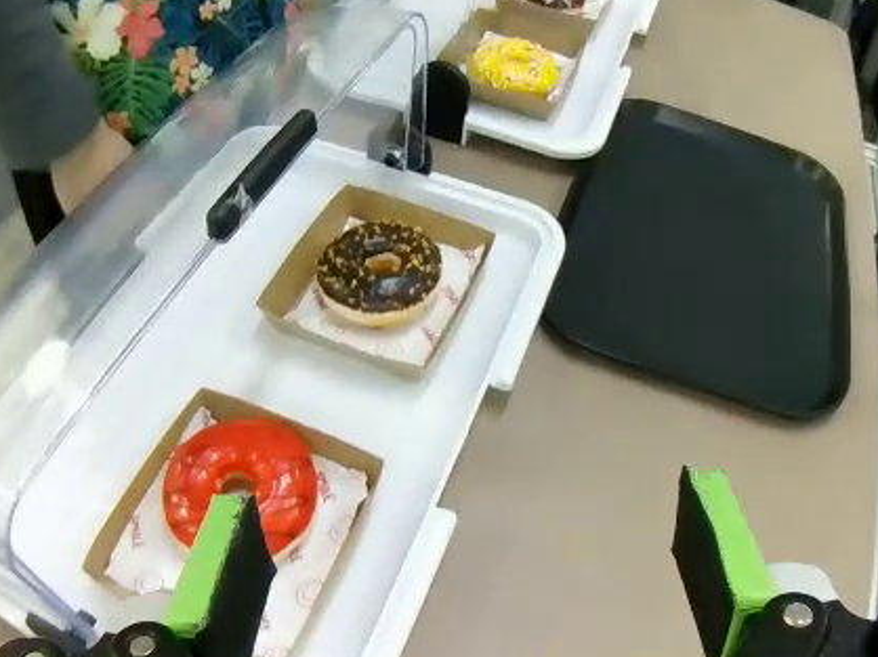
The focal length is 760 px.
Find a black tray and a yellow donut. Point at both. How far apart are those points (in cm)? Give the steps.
Black tray: at (702, 280), depth ≈ 61.6 cm
Yellow donut: at (505, 61), depth ≈ 74.3 cm
Gap across the image ≈ 26.7 cm
Depth gap = 74.3 − 61.6 = 12.7 cm
Distance = √(gap across the image² + depth gap²) = √(26.7² + 12.7²) = 29.6 cm
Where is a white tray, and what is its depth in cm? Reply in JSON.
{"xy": [211, 338], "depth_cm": 53.4}
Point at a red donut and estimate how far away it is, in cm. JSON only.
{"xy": [253, 454], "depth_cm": 43.8}
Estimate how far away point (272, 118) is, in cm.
42.5
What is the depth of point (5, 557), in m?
0.280
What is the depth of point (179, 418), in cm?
46.3
